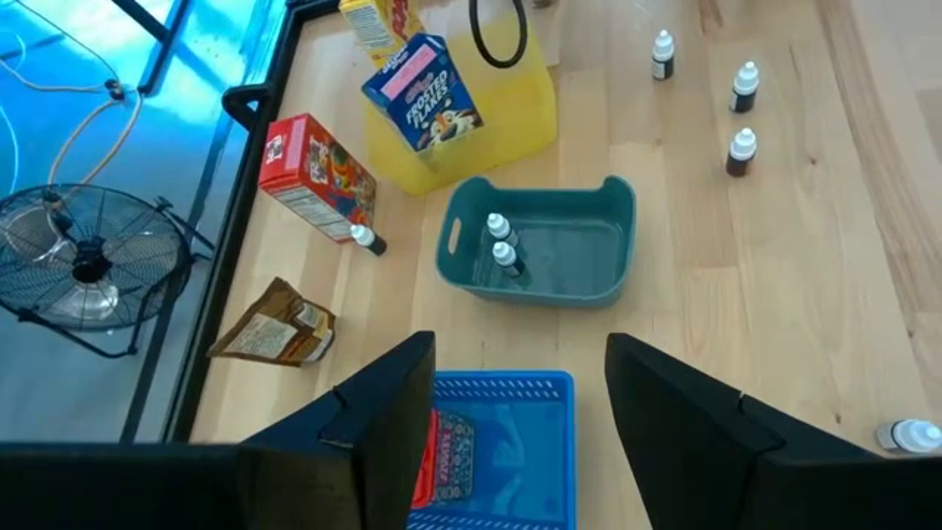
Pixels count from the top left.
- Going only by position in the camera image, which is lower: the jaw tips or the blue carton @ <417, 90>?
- The jaw tips
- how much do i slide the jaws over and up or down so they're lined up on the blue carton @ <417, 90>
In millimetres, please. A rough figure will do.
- 61mm left / 61mm up
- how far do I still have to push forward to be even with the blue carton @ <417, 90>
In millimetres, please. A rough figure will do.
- 336mm
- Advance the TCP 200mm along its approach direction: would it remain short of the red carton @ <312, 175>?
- Yes
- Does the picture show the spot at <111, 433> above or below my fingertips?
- Below
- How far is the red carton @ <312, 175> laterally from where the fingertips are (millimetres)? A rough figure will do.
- 156mm left
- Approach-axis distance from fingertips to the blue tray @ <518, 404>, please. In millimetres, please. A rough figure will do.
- 224mm
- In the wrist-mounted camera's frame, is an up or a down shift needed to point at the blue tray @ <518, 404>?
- Down
